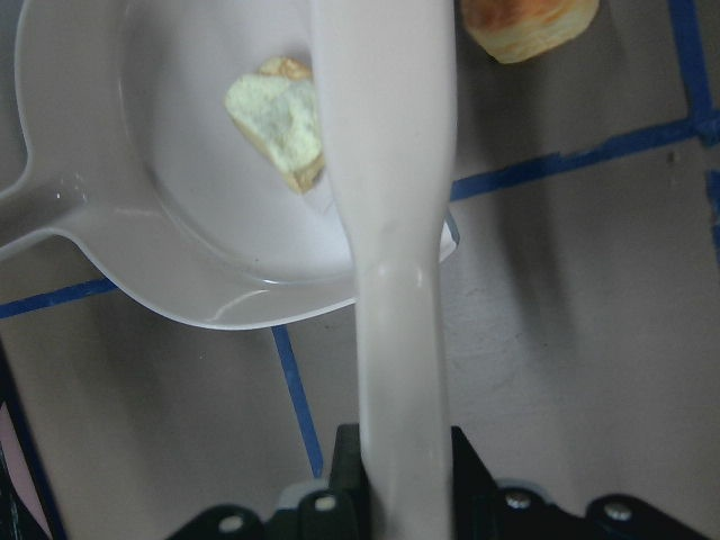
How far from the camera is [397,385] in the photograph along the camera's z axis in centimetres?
13.1

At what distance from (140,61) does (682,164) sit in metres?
0.291

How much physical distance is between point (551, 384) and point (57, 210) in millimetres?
278

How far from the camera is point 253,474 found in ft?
1.147

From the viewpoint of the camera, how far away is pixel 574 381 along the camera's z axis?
0.278m

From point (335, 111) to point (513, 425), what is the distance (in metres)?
0.222

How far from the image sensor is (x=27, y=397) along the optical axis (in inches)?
15.62

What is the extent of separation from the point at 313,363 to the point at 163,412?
122 mm

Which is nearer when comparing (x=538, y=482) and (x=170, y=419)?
(x=538, y=482)

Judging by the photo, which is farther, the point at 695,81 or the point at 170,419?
the point at 170,419

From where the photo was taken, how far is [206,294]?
288 mm

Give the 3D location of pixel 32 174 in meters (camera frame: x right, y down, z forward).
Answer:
(-0.165, -0.048, 0.261)

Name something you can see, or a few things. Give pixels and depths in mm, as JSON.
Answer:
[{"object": "brush handle", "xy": [394, 226], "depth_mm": 133}]

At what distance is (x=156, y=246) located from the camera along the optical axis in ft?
0.975

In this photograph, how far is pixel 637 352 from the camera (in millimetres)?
266

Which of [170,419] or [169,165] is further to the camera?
[170,419]

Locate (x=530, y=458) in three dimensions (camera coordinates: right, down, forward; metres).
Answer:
(0.094, 0.106, 0.293)

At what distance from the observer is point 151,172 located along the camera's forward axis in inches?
12.25
